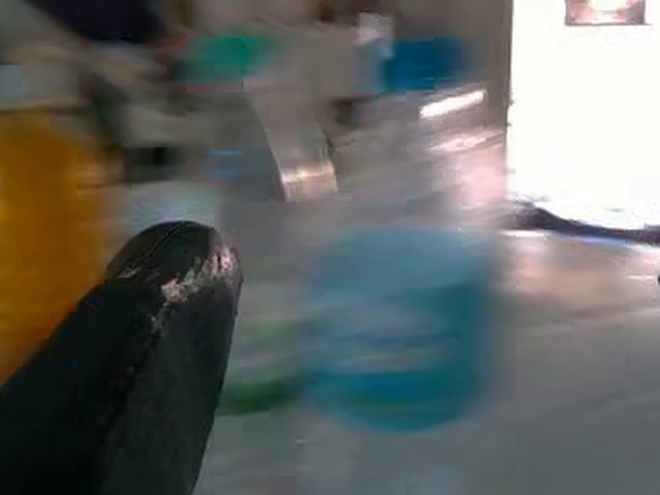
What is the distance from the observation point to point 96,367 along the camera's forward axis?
0.219 feet

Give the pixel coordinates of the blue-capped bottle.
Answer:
(403, 333)

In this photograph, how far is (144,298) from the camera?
7.5 cm

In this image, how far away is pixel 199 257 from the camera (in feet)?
0.293

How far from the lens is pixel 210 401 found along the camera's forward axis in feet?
0.296

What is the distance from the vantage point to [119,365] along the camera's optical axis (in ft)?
0.219

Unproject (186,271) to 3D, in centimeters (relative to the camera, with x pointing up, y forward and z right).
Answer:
(-0.3, 8.4, -1.7)

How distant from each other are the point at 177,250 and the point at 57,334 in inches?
0.75

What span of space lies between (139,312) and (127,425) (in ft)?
0.039

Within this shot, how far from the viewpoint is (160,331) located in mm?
72

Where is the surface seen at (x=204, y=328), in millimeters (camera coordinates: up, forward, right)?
(-10, 85, -15)

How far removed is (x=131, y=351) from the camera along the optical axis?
2.69 inches

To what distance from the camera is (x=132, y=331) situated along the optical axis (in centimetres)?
7.0
